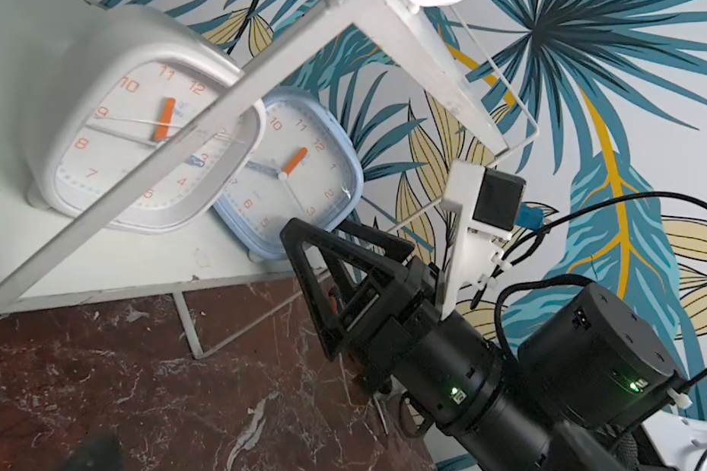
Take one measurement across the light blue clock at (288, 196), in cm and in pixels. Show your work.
True size ≈ 10.3 cm
Endpoints: (260, 257), (328, 112)
Apparent size = √((328 - 260)² + (257 - 112)²) = 160 px
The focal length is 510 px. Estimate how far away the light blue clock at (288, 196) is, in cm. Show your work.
Distance = focal length × true size / apparent size = 510 × 10.3 / 160 = 32.8 cm
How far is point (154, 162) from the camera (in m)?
0.15
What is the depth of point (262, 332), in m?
0.59
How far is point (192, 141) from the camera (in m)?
0.15
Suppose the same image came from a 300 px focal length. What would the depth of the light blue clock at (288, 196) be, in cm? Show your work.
Distance = focal length × true size / apparent size = 300 × 10.3 / 160 = 19.3 cm
